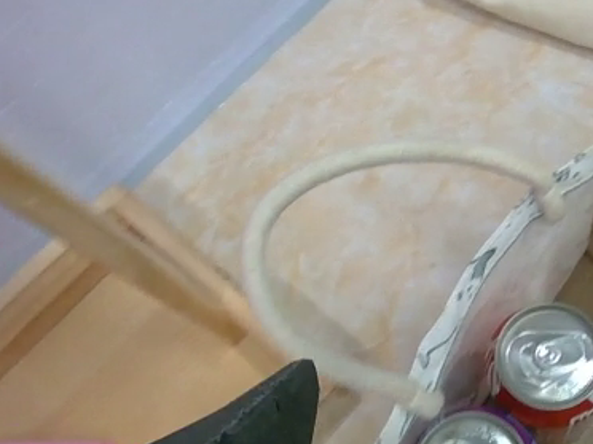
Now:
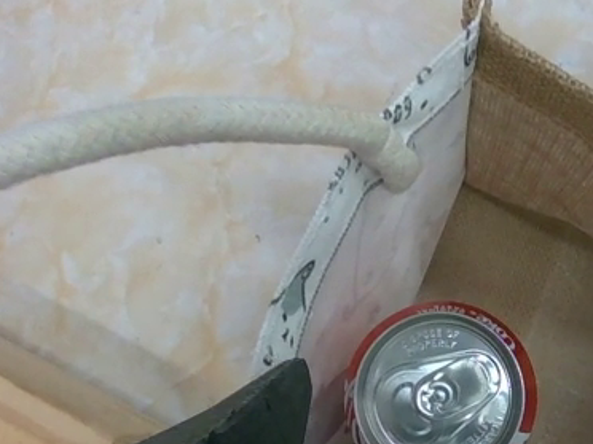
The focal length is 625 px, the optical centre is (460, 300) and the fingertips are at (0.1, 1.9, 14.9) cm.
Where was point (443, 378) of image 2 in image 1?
[555, 344]
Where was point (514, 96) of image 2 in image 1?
out of view
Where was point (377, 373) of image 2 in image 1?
[513, 333]
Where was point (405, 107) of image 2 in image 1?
[565, 173]
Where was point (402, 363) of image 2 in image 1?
[531, 330]
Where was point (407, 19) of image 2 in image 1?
[565, 138]
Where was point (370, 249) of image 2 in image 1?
[520, 266]
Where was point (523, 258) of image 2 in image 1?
out of view
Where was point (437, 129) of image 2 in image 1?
[580, 196]
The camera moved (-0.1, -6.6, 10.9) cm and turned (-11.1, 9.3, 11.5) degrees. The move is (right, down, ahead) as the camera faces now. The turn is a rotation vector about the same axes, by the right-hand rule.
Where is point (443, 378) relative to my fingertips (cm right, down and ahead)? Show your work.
In image 1: (555, 344)
Lens distortion: small
With the camera's turn undone = (555, 344) rotated by (11.1, -9.3, -11.5) degrees = (448, 214)
Parallax in y = 214 - 378 = -164 px
Pixels from centre = 214 - 300 = -86 px
Depth = (focal length * move down - pixels from centre * move ahead) / parallax = (625 * (-6.6) - (-86) * 10.9) / (-164) = (-4125 - (-937.4)) / (-164) = -3187.6 / (-164) = 19.4 cm
Right of the camera = (x - centre x) * depth / focal length = (443 - 460) * 19.4 / 625 = -0.5 cm
Down from the camera = (y - centre y) * depth / focal length = (378 - 300) * 19.4 / 625 = 2.4 cm
Offset = (right, down, depth) - fingertips = (-0.5, 2.4, 19.4) - (0.1, 1.9, 14.9) = (-0.6, 0.5, 4.5) cm
Would the fingertips close on that exact spot? no
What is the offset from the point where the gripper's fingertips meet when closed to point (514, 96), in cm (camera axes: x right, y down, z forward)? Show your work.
In image 1: out of view, so can't triangulate
Depth ~ 19.2 cm
Right of the camera = (x - centre x) * depth / focal length = (514 - 460) * 19.2 / 625 = 1.7 cm
Down from the camera = (y - centre y) * depth / focal length = (96 - 300) * 19.2 / 625 = -6.3 cm
Offset = (right, down, depth) - fingertips = (1.7, -6.3, 19.2) - (0.1, 1.9, 14.9) = (1.6, -8.2, 4.3) cm
Would the fingertips close on that exact spot? no
